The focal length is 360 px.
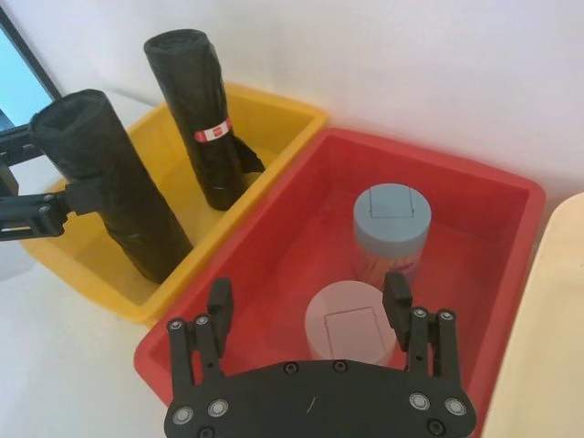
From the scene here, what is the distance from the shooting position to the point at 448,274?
0.932 ft

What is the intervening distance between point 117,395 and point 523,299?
0.280m

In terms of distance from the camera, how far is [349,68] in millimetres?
295

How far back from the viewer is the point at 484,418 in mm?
163

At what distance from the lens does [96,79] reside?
0.563 m

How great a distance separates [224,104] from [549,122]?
0.768ft

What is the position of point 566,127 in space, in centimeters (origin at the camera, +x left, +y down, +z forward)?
(-17.9, -6.1, 23.4)

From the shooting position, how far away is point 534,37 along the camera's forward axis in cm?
20.9

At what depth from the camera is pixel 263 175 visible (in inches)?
11.42

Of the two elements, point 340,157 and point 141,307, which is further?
point 340,157

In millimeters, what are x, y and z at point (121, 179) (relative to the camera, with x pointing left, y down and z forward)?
(111, -26, 230)

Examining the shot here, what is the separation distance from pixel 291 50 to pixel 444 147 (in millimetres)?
156

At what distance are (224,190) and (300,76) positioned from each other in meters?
0.127

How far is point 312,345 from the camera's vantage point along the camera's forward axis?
18.4cm

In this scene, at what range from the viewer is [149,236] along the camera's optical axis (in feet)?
0.885

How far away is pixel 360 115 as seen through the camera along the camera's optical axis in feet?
1.056

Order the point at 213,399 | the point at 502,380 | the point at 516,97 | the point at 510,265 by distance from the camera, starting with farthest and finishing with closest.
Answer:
the point at 516,97 → the point at 510,265 → the point at 502,380 → the point at 213,399

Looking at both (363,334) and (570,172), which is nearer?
(363,334)

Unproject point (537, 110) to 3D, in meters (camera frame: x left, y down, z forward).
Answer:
(-0.163, -0.072, 0.236)

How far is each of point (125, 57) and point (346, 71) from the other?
329 millimetres

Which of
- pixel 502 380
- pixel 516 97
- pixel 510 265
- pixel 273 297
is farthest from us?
pixel 273 297

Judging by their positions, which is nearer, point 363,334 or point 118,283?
point 363,334

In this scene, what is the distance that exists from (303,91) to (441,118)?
129 mm
